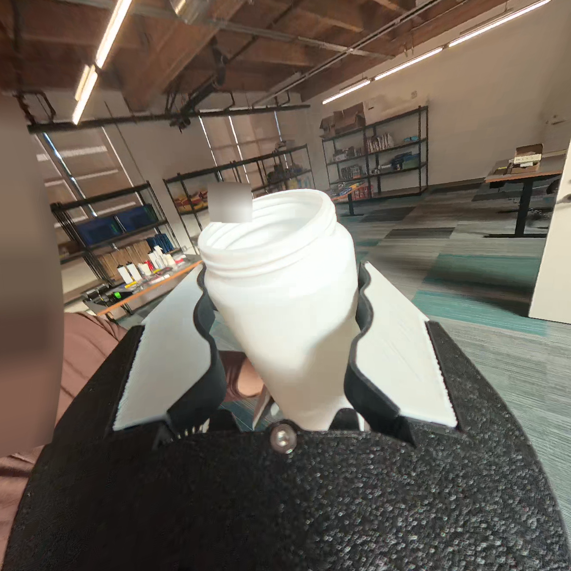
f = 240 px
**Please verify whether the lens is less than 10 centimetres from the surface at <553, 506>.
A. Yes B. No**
A.

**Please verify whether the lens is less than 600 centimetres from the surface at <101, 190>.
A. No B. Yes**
B.

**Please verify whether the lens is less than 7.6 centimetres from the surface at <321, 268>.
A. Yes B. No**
B.

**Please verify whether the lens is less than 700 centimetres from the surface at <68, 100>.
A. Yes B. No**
A.

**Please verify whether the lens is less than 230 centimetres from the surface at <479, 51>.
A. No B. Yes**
A.

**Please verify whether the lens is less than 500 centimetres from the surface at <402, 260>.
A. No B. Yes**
B.

